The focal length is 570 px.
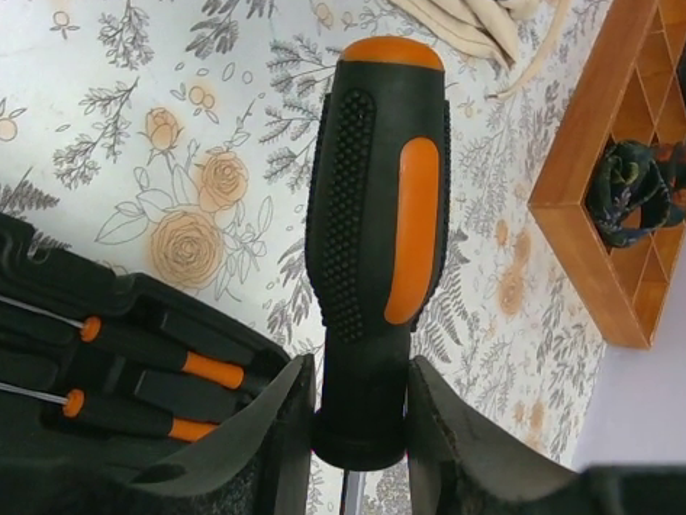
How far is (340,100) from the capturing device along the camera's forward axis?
115mm

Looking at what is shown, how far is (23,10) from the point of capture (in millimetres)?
232

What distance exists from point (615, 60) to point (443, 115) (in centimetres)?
52.0

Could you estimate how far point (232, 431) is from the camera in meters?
0.09

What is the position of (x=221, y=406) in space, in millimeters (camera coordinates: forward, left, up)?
(269, 58, -71)

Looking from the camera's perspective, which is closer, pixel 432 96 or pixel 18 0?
pixel 432 96

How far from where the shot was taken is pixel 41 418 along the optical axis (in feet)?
0.71

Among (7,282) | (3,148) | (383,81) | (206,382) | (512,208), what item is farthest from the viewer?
(512,208)

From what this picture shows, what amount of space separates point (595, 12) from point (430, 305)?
0.38m

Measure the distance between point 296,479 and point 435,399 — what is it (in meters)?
0.03

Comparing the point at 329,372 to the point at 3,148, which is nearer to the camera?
the point at 329,372

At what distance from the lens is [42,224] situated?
0.781 ft

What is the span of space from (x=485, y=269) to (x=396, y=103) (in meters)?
0.37

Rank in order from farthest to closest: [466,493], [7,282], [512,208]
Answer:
[512,208], [7,282], [466,493]

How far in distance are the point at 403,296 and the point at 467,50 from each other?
1.166 feet

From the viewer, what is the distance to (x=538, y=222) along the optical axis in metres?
0.52

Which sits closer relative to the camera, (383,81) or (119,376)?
(383,81)

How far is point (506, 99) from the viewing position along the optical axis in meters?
0.47

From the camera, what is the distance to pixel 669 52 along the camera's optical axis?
596mm

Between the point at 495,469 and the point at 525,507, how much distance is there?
0.104ft

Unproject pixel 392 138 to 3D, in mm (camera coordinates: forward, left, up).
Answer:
(112, -10, 23)

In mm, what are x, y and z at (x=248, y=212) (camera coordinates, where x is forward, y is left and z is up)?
(307, 50, 24)

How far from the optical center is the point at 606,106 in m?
0.52
